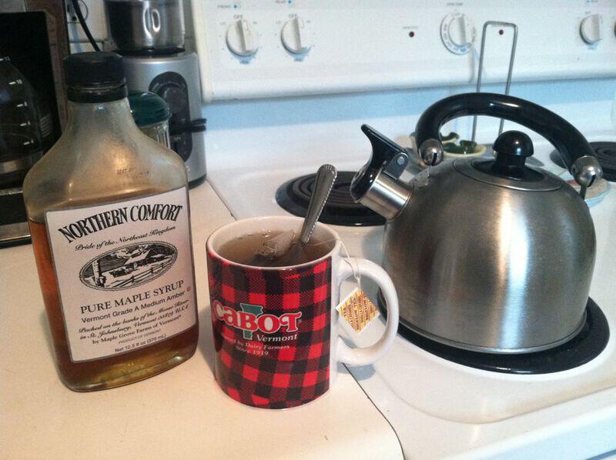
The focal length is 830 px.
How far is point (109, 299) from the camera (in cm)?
55.6
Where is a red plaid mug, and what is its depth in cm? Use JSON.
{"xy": [284, 319], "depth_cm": 53.3}
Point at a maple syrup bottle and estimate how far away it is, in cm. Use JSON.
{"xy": [111, 237], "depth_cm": 54.1}
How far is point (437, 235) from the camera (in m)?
0.609
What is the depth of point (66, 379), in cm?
57.0
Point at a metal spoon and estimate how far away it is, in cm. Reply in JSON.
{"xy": [307, 225], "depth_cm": 57.8}
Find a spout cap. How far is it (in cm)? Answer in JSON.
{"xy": [377, 161], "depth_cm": 63.7}
